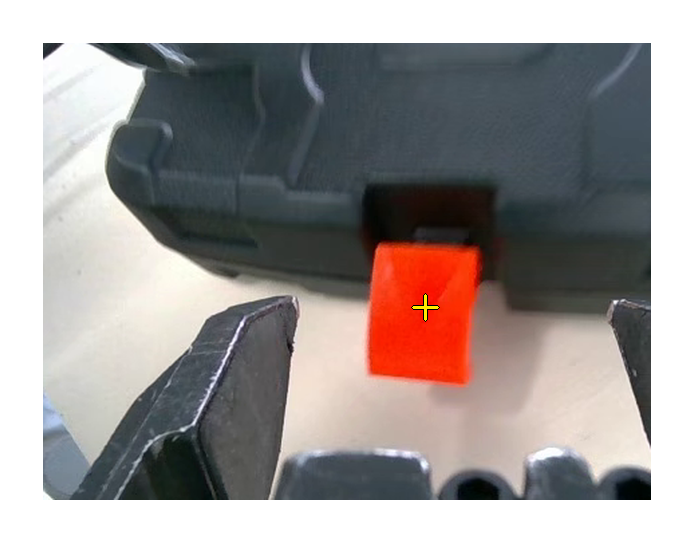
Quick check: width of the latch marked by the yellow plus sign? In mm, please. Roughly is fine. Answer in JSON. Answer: {"result_mm": 28}
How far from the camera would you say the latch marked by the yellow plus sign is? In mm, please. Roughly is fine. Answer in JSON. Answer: {"result_mm": 139}
